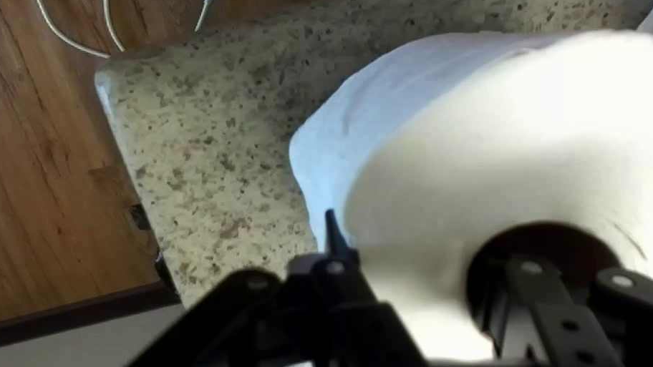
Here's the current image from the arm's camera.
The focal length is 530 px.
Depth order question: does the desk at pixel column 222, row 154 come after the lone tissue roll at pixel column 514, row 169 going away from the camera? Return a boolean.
True
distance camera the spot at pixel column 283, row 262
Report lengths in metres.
0.283 metres
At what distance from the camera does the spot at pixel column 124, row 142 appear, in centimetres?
25.7 centimetres
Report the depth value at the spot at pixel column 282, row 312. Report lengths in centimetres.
11.7 centimetres
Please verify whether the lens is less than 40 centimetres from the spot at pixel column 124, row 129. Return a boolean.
True
